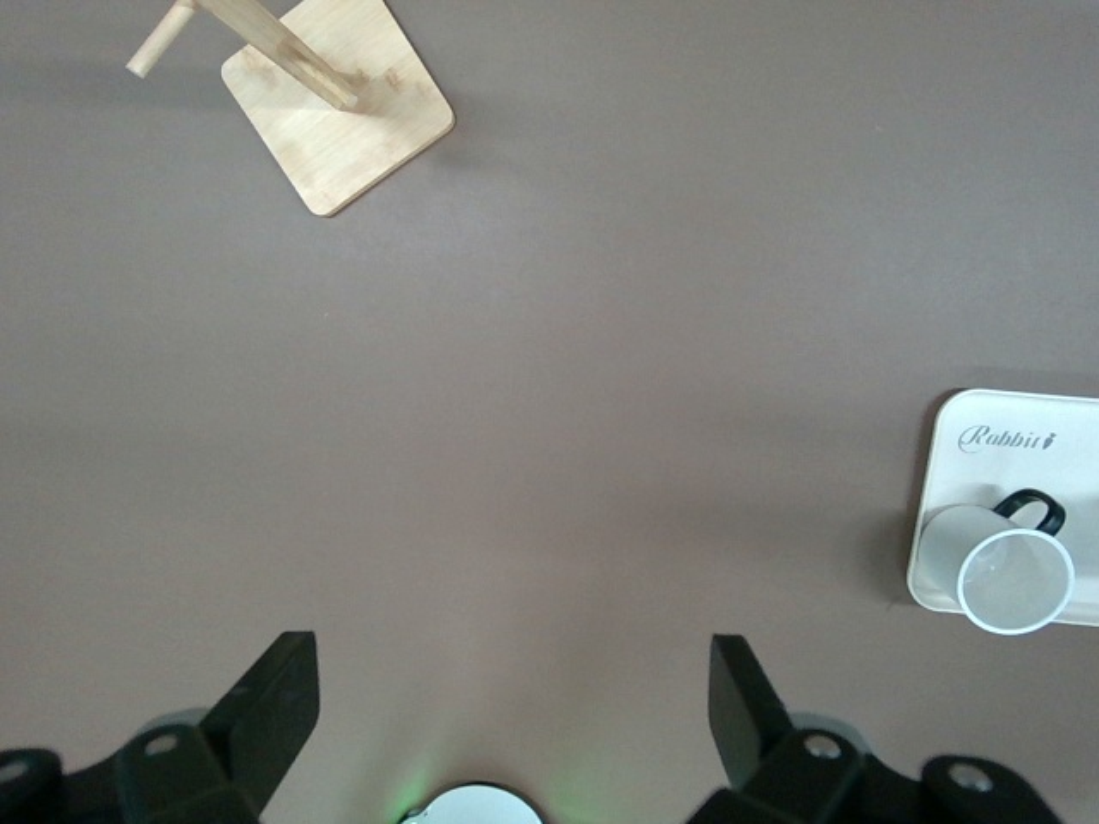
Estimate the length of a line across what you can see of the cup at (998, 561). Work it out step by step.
Actual size ~ 10.9 cm
Opposite edges: (986, 508), (1016, 634)
Apparent size = sqrt((1016 - 986)**2 + (634 - 508)**2) = 130 px
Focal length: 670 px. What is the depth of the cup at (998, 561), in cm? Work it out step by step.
Depth = focal length * actual size / apparent size = 670 * 10.9 / 130 = 56.2 cm
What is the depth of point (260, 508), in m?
0.679
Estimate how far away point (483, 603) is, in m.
0.683
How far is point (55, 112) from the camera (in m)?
0.622
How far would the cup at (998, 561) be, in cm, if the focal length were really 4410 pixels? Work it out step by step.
Depth = focal length * actual size / apparent size = 4410 * 10.9 / 130 = 369.8 cm
